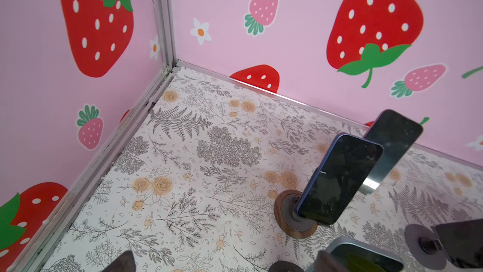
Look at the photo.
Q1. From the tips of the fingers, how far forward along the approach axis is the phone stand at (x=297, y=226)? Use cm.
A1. 20.4 cm

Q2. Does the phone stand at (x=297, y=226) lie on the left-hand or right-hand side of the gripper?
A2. right

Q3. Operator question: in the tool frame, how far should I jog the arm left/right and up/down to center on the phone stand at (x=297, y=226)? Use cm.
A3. right 14.6 cm, down 19.3 cm

